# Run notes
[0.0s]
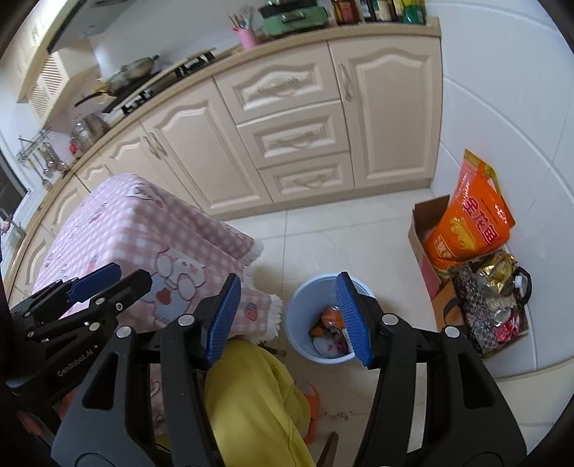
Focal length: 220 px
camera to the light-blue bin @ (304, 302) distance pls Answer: 24.4 inches
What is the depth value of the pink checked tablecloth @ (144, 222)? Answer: 10.1 inches
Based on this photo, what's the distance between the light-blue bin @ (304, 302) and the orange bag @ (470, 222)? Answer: 22.3 inches
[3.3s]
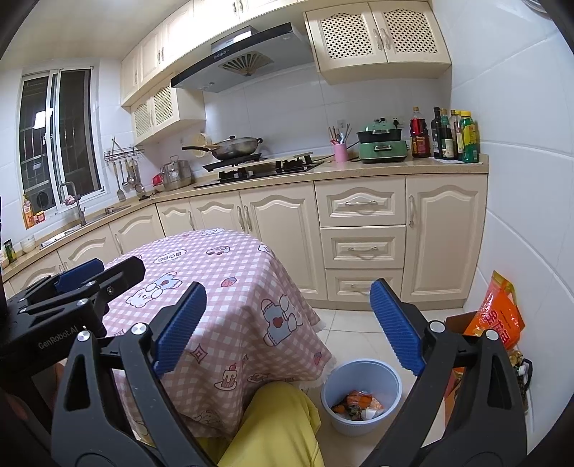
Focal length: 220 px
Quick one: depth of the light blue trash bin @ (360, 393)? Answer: 23.9 inches
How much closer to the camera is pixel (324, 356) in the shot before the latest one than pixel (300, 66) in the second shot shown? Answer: 25.7 inches
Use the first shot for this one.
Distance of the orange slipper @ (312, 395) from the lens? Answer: 22.2 inches
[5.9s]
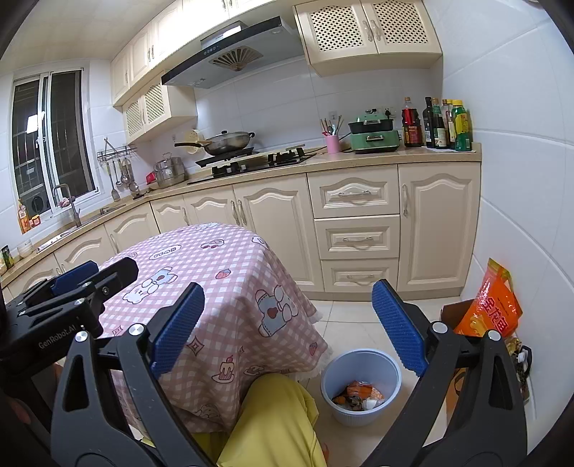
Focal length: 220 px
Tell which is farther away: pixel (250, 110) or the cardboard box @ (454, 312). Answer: Pixel (250, 110)
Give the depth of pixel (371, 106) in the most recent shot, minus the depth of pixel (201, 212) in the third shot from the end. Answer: 30.9 inches
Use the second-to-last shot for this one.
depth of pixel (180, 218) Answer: 54.6 inches
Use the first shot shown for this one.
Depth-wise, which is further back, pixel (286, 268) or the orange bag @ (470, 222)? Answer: Pixel (286, 268)
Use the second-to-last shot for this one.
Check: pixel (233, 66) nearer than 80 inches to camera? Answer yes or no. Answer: Yes
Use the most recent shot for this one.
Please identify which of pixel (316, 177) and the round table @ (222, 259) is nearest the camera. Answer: The round table @ (222, 259)
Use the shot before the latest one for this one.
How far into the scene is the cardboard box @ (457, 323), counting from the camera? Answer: 26.7 inches
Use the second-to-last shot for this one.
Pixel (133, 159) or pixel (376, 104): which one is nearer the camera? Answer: Pixel (376, 104)
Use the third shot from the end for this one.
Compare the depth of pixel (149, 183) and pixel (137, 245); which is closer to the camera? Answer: Pixel (137, 245)
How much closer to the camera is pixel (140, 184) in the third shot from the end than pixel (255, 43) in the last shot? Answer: 25.7 inches
